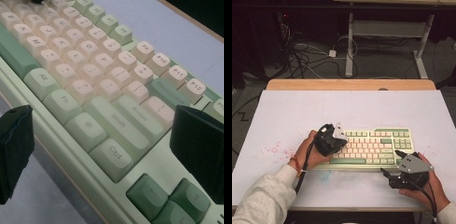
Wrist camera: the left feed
Is the Ctrl key at (112, 158)'s width under 3.7cm? Return a boolean.
true
what is distance of the Ctrl key at (112, 158) to the camera
Use centimeters. A rough figure will do. Digits only.
12
Could you estimate how far the arrow keys at (188, 200) is from the camera (centimeters)? A rough figure will do. Digits only.
11
